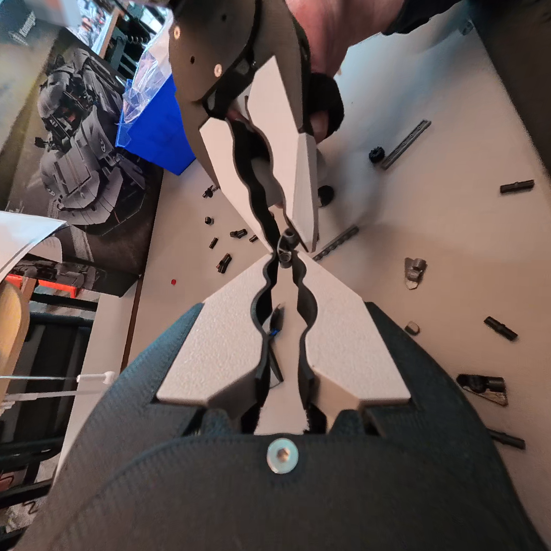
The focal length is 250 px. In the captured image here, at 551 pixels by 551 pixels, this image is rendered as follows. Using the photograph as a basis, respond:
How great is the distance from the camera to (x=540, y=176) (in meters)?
0.15

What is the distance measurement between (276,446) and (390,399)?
3.1cm

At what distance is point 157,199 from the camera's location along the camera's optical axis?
1.688 feet

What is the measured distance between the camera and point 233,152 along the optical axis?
0.16 m

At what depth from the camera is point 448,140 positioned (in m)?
0.20

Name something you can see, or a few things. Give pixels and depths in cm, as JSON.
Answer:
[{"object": "table", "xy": [440, 239], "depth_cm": 18.0}]

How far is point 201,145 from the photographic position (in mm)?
173

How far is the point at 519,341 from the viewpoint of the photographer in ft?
0.45

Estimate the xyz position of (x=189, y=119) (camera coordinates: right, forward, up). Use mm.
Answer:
(-58, 174, 105)

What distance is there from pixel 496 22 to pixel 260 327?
286 millimetres

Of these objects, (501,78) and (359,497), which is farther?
(501,78)

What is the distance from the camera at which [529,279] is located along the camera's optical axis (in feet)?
0.47

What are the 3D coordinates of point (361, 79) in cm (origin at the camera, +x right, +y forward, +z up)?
(9.3, 27.3, 21.1)

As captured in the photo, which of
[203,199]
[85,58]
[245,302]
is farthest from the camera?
[85,58]

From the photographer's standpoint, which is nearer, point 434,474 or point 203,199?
point 434,474

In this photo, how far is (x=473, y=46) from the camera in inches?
8.16

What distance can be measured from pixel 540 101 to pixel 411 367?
20.5cm

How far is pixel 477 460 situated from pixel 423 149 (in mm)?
228
